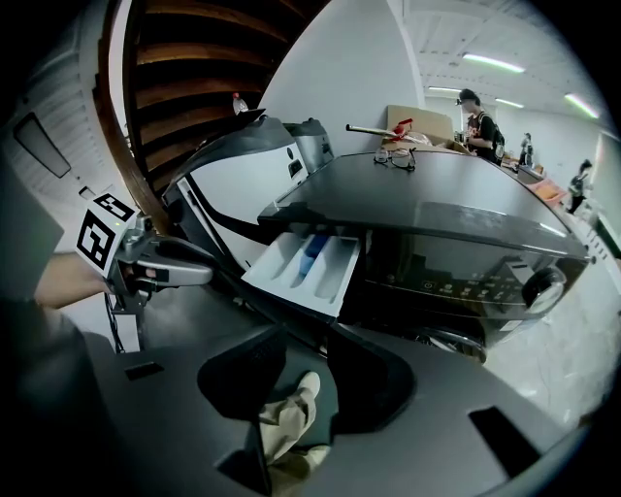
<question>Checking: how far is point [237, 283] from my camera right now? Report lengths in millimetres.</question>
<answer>Approx. 206 millimetres.</answer>
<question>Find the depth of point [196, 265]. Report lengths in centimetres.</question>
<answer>Approx. 16.7 centimetres.</answer>
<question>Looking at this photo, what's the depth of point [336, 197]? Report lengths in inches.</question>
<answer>Approx. 9.4 inches.</answer>
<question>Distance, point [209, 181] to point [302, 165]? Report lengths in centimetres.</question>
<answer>Approx. 43.2 centimetres.</answer>
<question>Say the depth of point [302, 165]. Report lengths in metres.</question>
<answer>Approx. 0.658 metres.</answer>
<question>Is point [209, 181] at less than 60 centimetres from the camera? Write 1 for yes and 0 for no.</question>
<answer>1</answer>
